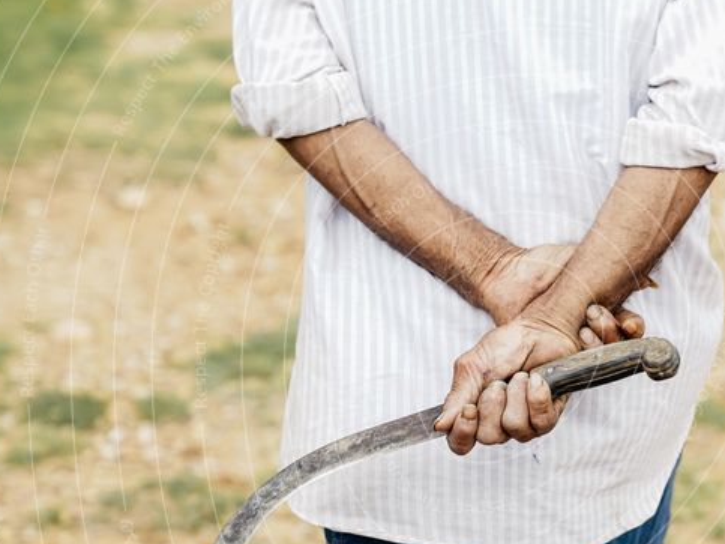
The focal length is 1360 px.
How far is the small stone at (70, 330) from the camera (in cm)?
403.5
